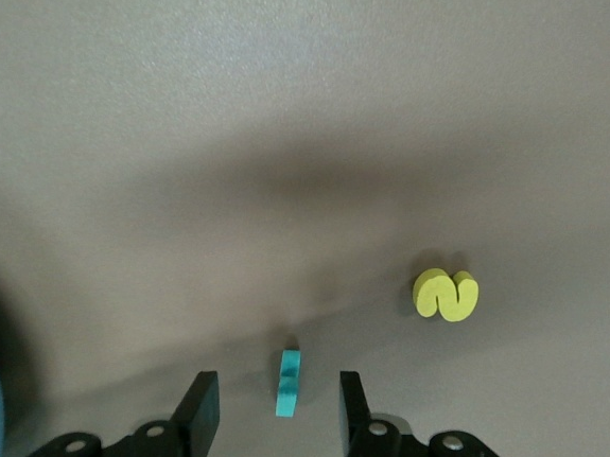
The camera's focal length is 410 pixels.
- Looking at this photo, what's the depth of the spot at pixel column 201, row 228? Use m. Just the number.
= 0.161
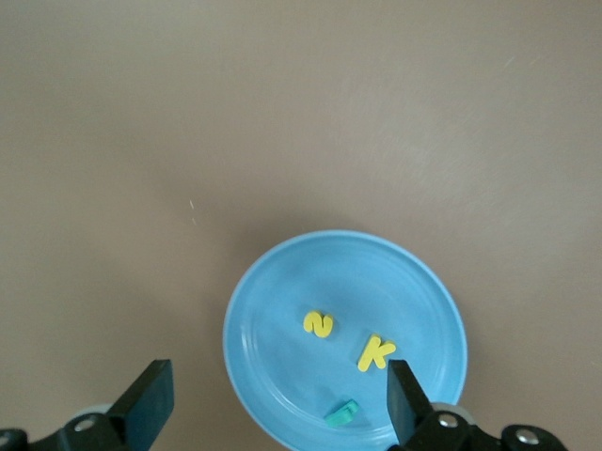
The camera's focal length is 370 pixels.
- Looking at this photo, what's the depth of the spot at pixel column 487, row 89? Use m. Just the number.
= 0.275
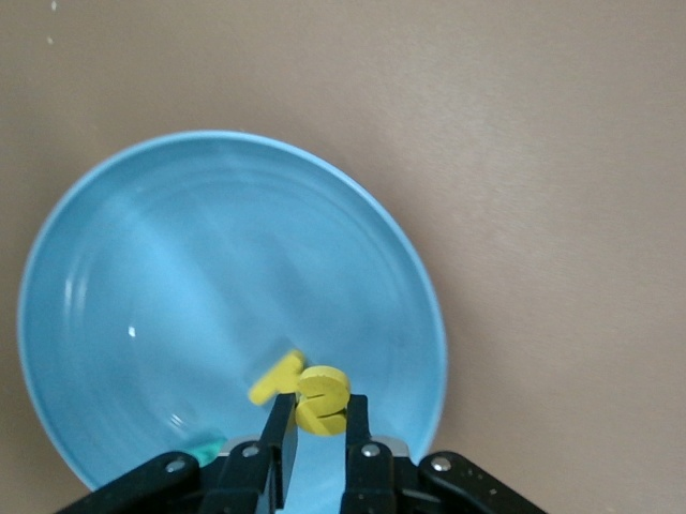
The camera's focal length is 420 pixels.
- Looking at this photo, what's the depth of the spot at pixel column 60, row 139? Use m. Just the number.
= 0.207
